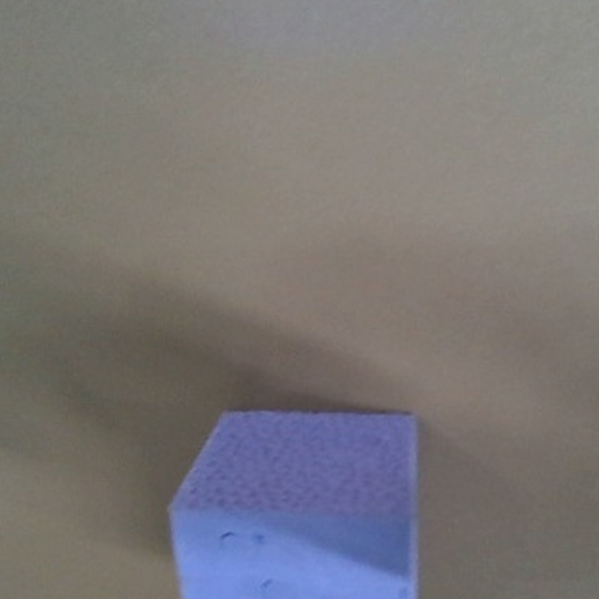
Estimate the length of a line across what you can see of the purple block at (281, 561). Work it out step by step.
Physical span ≈ 5.6 cm
Opposite edges: (178, 563), (416, 560)
Span in the image = √((416 − 178)² + (563 − 560)²) = 238 px
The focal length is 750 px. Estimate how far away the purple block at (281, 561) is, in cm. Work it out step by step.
Distance = focal length × physical span / span in the image = 750 × 5.6 / 238 = 17.6 cm
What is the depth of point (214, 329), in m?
0.214
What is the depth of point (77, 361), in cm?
21.9
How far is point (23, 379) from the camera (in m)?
0.222
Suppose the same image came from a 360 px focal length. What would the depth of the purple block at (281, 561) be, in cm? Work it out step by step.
Distance = focal length × physical span / span in the image = 360 × 5.6 / 238 = 8.5 cm
